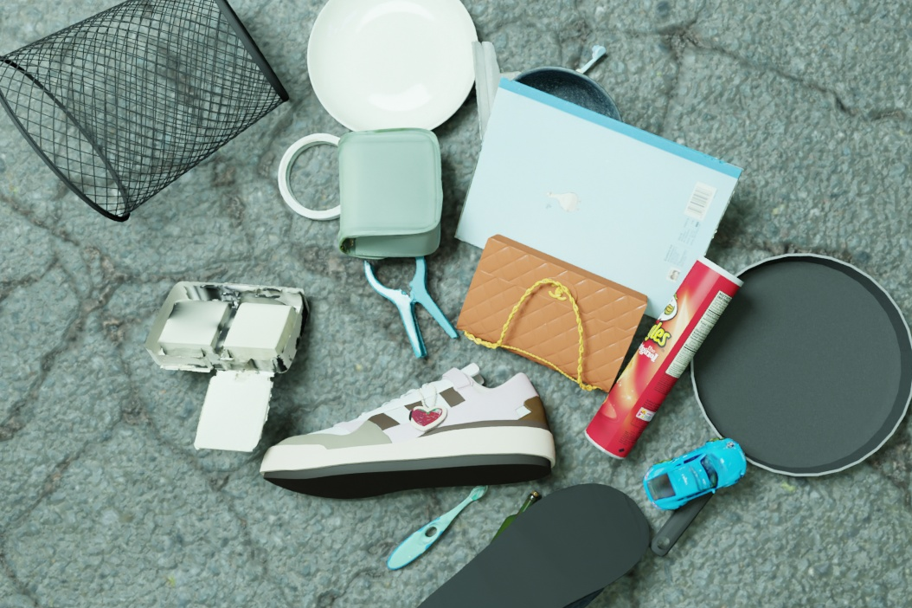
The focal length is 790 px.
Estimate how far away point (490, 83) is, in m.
0.805
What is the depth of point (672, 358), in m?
0.771
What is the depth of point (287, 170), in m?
0.852
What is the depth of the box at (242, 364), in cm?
79.8
